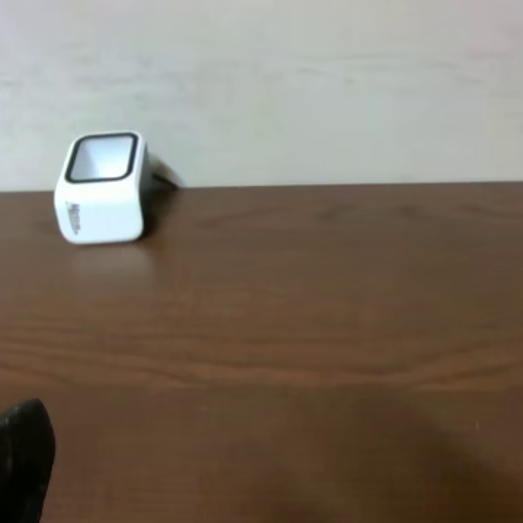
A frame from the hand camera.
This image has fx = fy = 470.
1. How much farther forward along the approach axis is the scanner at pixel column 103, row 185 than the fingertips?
It's 15.2 inches.
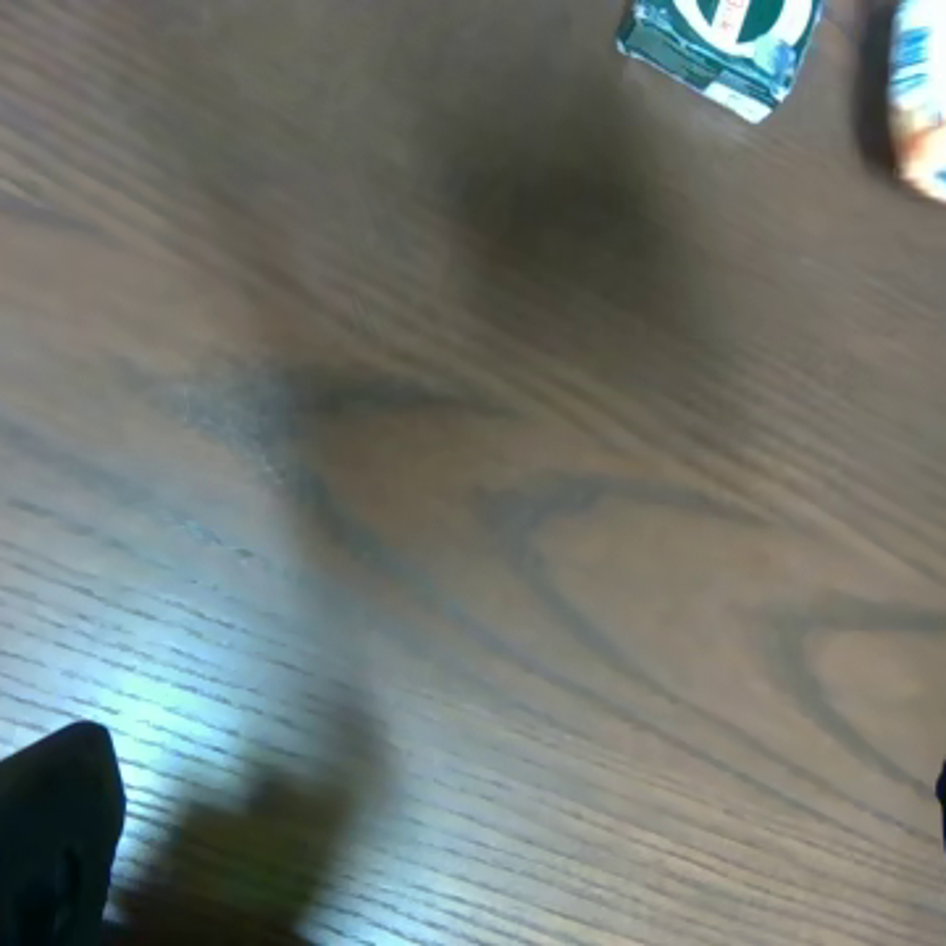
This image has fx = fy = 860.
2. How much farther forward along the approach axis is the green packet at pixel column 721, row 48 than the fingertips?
It's 10.0 inches.
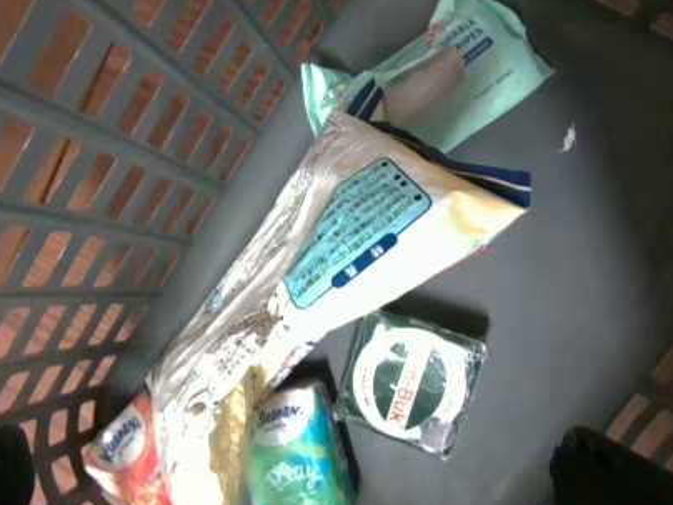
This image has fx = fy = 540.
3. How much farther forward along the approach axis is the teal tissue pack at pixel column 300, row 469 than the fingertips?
It's 5.3 inches.
